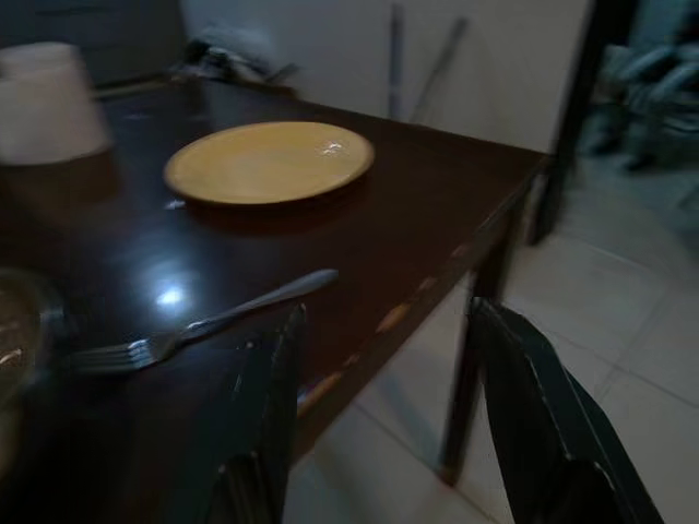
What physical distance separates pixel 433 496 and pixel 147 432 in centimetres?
78.3

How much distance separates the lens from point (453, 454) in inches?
33.00

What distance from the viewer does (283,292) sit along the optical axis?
0.302 metres

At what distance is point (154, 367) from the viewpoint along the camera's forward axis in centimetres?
25.7

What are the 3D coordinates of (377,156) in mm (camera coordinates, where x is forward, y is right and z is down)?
(496, 27, -114)

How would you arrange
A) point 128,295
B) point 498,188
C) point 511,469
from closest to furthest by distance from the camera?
point 511,469 < point 128,295 < point 498,188

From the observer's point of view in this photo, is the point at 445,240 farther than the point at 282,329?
Yes

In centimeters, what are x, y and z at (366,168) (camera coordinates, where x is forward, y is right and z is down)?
(46.2, 1.4, -9.4)

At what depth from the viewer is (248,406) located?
0.073 m

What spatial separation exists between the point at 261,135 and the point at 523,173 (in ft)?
1.001

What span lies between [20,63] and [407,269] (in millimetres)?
512

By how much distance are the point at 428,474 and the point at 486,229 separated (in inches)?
27.15

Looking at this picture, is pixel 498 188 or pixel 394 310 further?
pixel 498 188

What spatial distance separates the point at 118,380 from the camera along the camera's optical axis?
0.249 m

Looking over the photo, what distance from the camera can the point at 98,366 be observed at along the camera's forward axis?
0.832 feet

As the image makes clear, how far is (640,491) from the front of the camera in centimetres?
6.4

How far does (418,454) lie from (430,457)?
25 mm

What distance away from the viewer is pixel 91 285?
0.327 meters

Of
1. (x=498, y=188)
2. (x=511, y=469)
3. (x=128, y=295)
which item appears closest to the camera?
(x=511, y=469)

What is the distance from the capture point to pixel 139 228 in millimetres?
394

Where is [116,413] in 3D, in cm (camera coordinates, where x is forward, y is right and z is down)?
(22.9, -12.0, 7.8)
